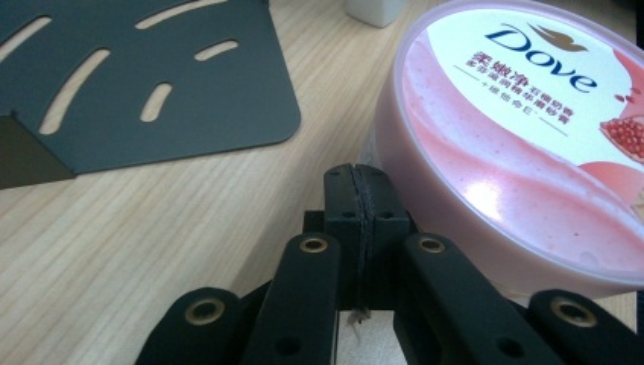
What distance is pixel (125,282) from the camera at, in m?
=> 0.121
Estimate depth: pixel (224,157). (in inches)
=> 5.9
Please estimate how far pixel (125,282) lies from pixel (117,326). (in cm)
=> 1.5
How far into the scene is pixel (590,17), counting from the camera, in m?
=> 0.244
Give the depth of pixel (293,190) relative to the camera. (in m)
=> 0.147
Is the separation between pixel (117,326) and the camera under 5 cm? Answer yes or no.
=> no
